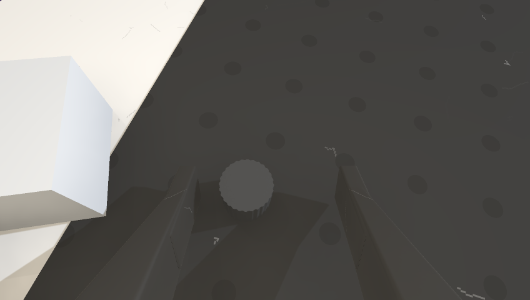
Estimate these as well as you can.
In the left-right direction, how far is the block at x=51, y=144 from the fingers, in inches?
For the block at x=51, y=144: 3 in left.
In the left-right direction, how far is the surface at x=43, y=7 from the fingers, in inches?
For the surface at x=43, y=7: 6 in left.
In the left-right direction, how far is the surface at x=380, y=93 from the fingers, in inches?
For the surface at x=380, y=93: 3 in right.
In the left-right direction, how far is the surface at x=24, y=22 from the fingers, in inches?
For the surface at x=24, y=22: 6 in left.
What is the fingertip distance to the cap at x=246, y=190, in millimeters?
About 16 mm.
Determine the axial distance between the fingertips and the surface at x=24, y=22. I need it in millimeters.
Estimated 89 mm.
